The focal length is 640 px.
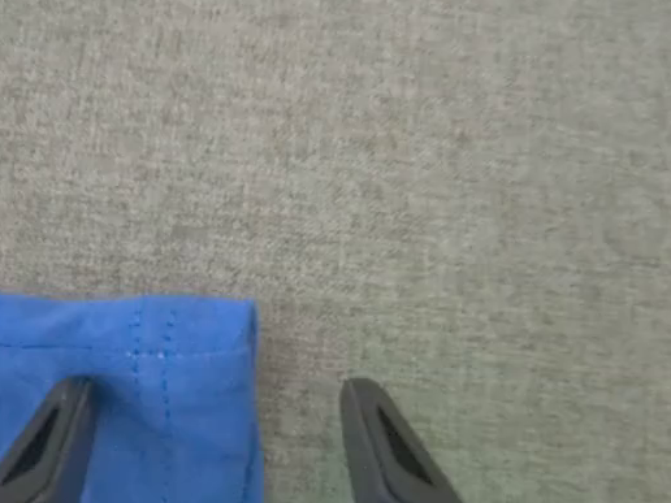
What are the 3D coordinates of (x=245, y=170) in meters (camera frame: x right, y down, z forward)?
(-0.018, -0.015, 0.125)

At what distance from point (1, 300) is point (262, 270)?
46 mm

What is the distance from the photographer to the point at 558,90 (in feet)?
0.490

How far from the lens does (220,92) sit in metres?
0.129

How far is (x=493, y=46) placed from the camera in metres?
0.149

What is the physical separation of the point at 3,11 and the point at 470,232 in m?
0.103

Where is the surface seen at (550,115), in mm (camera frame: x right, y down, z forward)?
(44, -28, 147)

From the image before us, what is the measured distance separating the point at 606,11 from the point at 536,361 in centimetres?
8.5

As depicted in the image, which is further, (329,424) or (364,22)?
(364,22)

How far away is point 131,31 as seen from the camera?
13.0 cm

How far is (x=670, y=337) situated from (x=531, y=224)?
0.034 m

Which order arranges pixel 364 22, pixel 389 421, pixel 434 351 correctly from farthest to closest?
pixel 364 22 → pixel 434 351 → pixel 389 421

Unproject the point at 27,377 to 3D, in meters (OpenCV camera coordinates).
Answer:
(-0.049, 0.020, 0.095)

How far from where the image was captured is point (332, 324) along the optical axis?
4.65 inches

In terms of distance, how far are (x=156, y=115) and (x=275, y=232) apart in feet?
0.108

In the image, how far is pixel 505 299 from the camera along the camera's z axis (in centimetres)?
12.9

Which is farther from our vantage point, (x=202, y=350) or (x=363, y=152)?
(x=363, y=152)

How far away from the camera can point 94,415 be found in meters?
0.093

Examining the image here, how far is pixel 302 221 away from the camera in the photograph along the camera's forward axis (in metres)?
0.124

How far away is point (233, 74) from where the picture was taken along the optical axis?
131 millimetres

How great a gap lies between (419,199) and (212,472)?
6.6 centimetres

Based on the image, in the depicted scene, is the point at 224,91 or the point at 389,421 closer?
the point at 389,421

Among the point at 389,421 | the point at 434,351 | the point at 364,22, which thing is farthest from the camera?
the point at 364,22
